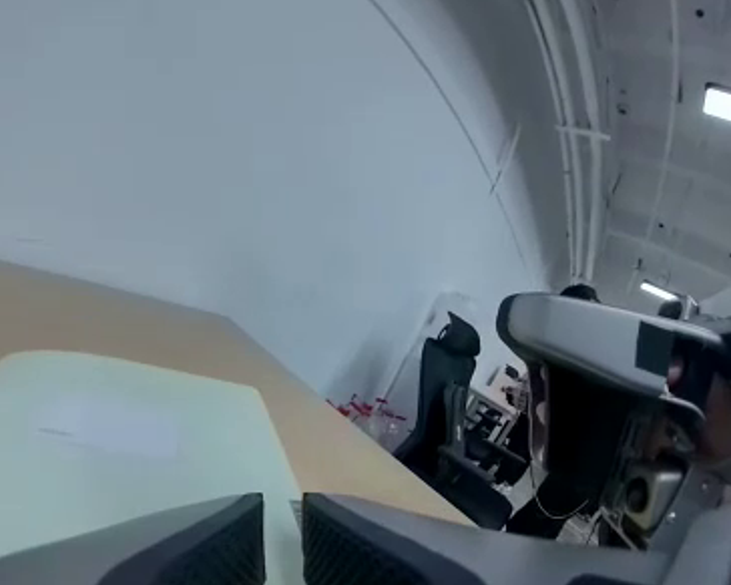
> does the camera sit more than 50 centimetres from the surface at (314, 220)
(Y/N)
Y
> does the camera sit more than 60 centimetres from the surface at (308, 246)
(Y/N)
Y
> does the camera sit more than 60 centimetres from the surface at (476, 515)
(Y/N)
Y
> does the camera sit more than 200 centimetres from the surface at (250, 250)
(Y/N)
N
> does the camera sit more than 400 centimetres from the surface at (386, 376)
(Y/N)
N
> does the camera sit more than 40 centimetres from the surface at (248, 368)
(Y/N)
Y
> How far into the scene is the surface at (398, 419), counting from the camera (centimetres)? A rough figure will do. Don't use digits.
one hundred eighty-four centimetres
